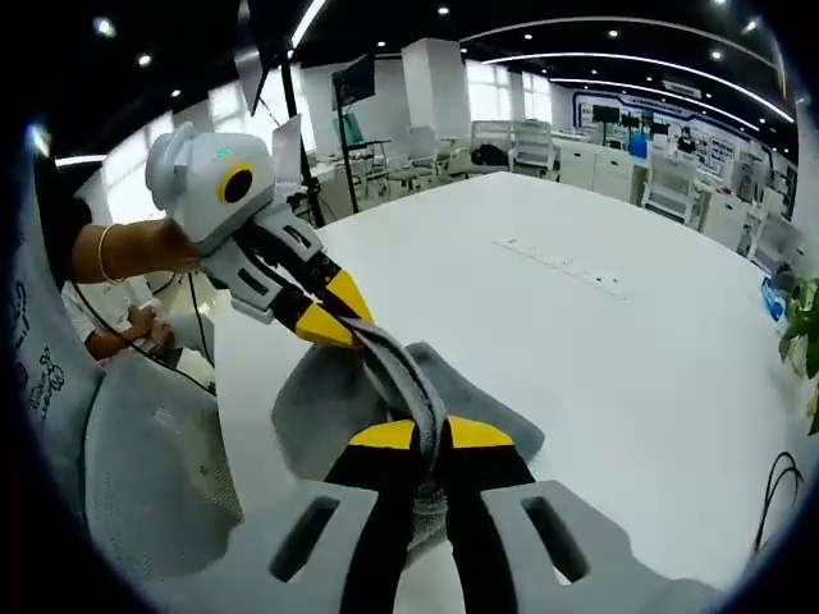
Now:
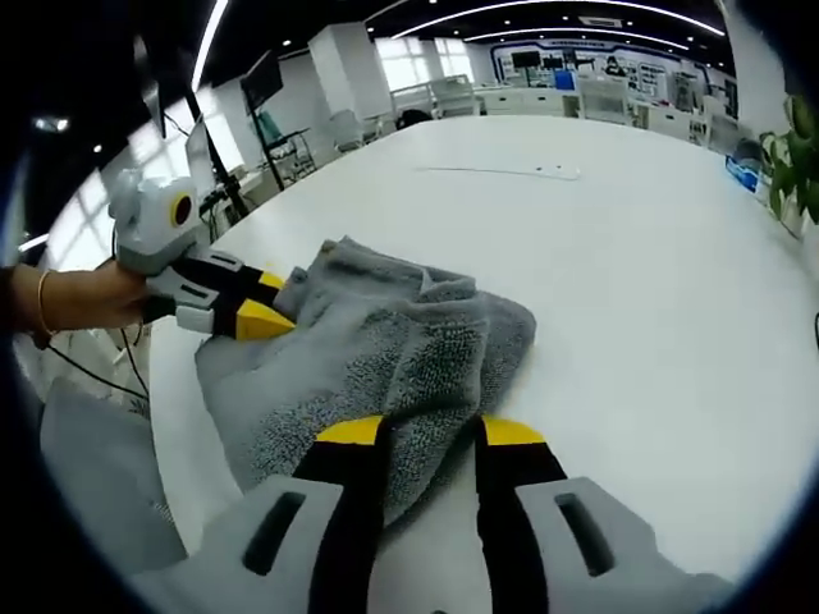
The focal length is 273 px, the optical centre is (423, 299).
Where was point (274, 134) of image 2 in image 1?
[356, 137]
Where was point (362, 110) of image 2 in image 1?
[441, 130]
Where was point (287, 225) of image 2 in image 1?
[373, 262]
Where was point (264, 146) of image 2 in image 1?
[343, 145]
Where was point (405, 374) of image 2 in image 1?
hidden
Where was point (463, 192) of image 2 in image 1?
[534, 290]
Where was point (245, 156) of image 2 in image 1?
[319, 145]
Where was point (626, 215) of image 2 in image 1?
[650, 347]
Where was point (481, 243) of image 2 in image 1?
[539, 350]
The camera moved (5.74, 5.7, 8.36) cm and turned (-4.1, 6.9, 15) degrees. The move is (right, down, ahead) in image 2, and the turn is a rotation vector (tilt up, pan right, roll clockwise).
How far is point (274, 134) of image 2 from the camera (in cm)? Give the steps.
Same point in image 1: (356, 137)
Lens distortion: too large to triangulate
Depth by eye ≈ 139.5 cm
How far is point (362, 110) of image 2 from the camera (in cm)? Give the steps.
Same point in image 1: (441, 130)
Lens distortion: too large to triangulate
Depth by eye ≈ 353.2 cm
